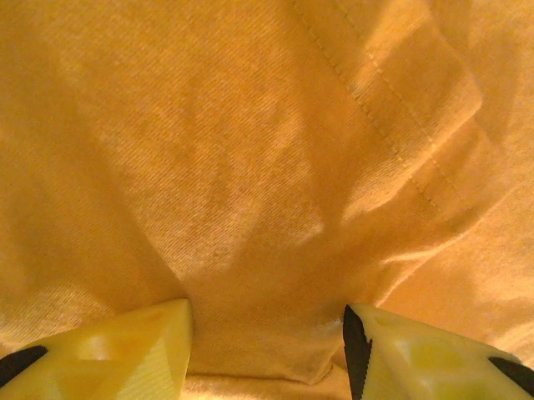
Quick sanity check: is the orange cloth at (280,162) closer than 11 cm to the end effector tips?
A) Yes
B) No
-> A
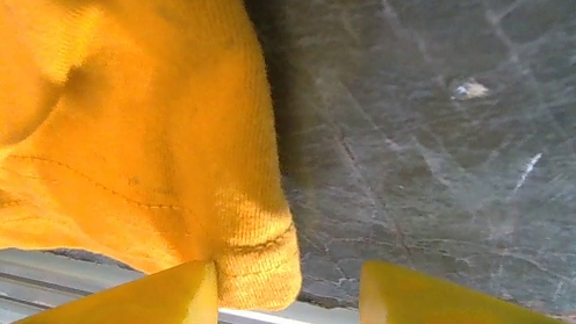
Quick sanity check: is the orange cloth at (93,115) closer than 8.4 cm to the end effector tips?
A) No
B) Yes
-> B
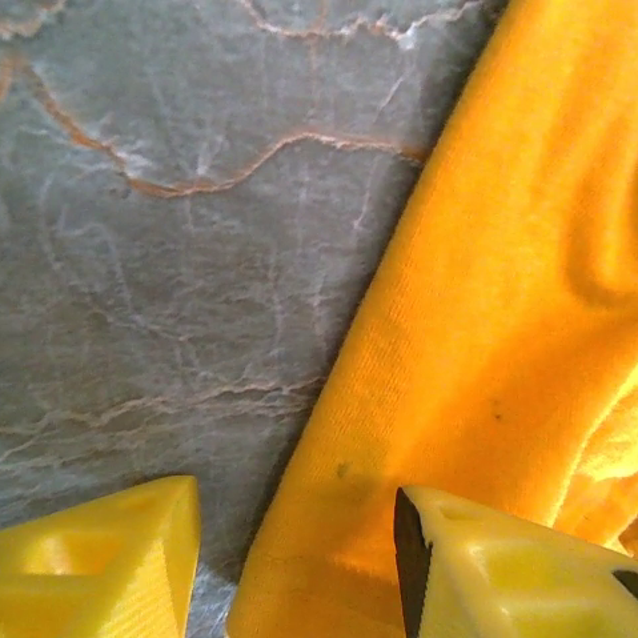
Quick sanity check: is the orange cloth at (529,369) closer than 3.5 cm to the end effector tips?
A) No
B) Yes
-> A
